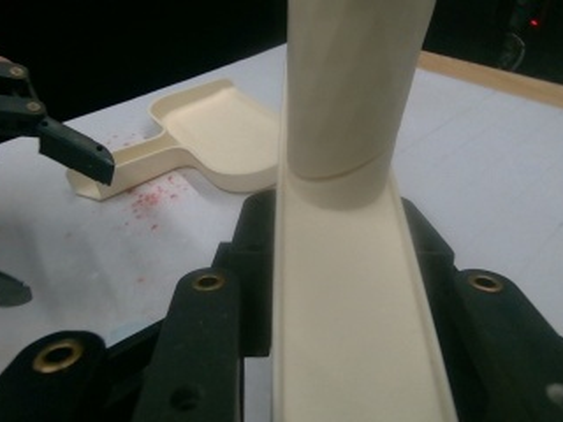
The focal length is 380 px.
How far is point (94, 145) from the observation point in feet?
0.649

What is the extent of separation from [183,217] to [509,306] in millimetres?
227

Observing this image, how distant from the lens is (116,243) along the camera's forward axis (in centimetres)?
25.0

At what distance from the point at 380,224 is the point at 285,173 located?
0.087ft

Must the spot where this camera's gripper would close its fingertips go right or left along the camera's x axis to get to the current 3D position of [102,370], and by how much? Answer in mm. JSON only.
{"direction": "left", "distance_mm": 40}

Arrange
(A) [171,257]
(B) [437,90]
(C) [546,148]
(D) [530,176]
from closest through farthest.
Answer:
(A) [171,257] < (D) [530,176] < (C) [546,148] < (B) [437,90]

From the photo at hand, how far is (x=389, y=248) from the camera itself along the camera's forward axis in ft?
0.266

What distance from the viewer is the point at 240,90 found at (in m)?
0.395

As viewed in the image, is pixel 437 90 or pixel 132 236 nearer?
pixel 132 236

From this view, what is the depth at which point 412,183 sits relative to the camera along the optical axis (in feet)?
0.889

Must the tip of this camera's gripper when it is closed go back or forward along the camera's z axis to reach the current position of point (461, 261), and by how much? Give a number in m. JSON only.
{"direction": "forward", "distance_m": 0.102}

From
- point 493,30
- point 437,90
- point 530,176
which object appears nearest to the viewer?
point 530,176

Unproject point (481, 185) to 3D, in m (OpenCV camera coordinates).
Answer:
(0.140, -0.018, 0.262)

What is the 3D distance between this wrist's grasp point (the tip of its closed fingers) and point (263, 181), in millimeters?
164

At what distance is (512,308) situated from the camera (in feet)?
0.209

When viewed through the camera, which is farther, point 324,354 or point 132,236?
point 132,236

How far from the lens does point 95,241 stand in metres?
0.253

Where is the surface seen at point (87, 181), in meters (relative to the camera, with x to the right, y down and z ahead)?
(-0.145, -0.022, 0.290)

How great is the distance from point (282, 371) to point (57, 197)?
0.945 ft

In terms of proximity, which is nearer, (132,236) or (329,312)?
(329,312)

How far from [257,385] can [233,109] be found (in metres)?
0.273

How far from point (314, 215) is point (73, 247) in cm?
21.8

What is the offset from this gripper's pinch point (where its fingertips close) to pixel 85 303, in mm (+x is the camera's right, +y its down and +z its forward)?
(-122, 45, 104)

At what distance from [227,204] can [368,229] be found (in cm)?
19.4

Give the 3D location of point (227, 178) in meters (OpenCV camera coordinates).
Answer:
(-0.037, -0.023, 0.267)

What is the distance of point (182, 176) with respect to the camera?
30.0cm

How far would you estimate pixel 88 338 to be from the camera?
63mm
